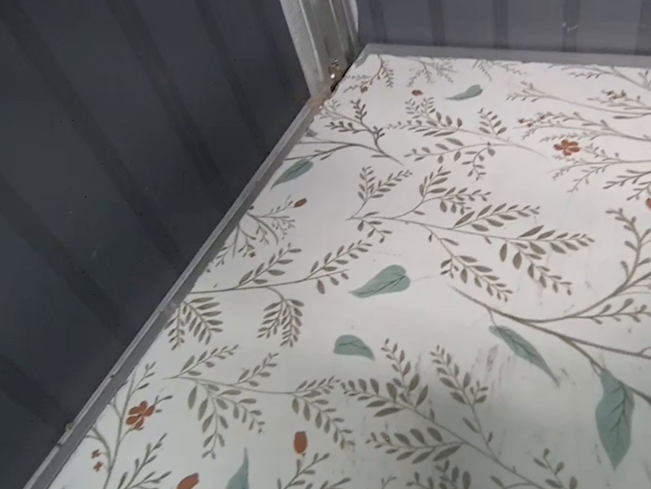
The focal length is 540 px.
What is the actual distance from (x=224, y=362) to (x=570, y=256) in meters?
0.185

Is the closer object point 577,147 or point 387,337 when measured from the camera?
point 387,337

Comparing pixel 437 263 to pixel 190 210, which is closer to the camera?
pixel 437 263

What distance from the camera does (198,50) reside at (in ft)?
1.210

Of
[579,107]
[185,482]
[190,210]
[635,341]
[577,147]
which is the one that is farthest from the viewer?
[190,210]

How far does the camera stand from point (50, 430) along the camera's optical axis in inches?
12.26

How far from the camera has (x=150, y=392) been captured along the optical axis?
288mm

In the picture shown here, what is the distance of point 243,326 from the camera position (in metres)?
0.298

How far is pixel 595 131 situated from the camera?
318mm

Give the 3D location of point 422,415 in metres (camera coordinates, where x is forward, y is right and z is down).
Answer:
(0.234, 0.044, 0.071)

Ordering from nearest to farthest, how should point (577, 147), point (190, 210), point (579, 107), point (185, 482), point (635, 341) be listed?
1. point (635, 341)
2. point (185, 482)
3. point (577, 147)
4. point (579, 107)
5. point (190, 210)

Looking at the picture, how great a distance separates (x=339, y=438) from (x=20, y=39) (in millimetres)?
226

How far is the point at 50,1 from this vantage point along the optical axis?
29.0 centimetres

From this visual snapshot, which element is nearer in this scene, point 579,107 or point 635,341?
point 635,341

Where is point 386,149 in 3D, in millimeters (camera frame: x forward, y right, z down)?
(362, 44, -60)

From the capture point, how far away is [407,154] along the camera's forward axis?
0.352 metres

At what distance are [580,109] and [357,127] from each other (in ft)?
0.507

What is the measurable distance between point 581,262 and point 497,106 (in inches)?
5.60

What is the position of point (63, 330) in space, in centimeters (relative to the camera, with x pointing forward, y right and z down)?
(31.5, -13.3, 4.2)

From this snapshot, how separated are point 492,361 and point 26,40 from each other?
0.850 ft

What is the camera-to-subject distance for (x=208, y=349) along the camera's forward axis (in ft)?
0.967

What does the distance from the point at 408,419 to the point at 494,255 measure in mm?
96

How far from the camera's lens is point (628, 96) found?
0.329 metres
